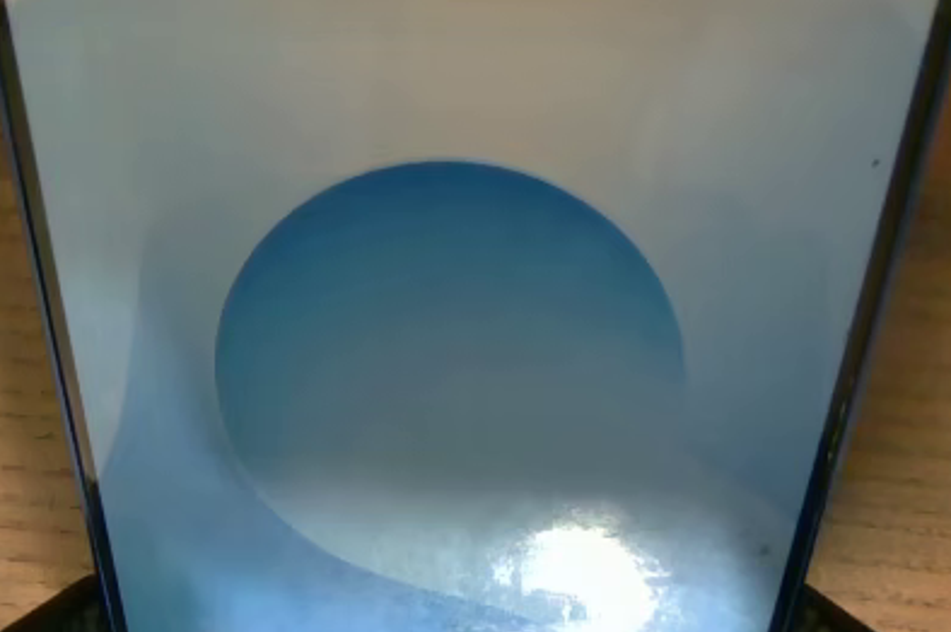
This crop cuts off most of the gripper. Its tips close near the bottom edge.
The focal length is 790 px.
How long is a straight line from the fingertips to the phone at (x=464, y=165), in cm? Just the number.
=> 5.8
